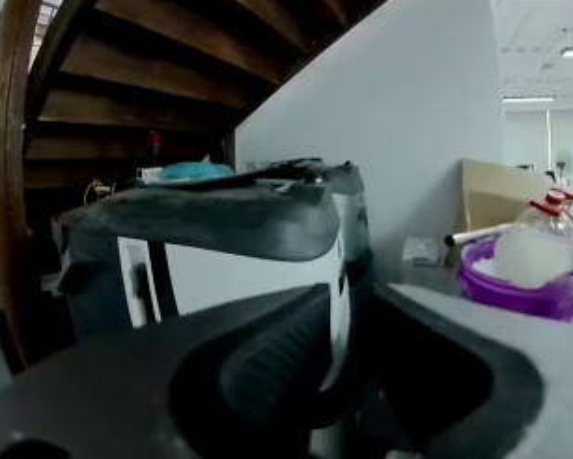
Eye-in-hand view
Comparing the spot at pixel <486, 318> and the spot at pixel <340, 53>, the smaller distance from the camera belongs to the spot at pixel <486, 318>.
The estimated depth of the spot at pixel <475, 124> from the camera is 1.3 m.
From the look of it, the spot at pixel <503, 165> is 1.2 m from the camera.
The camera's distance to the spot at pixel <262, 131> comes out to 1.8 m.
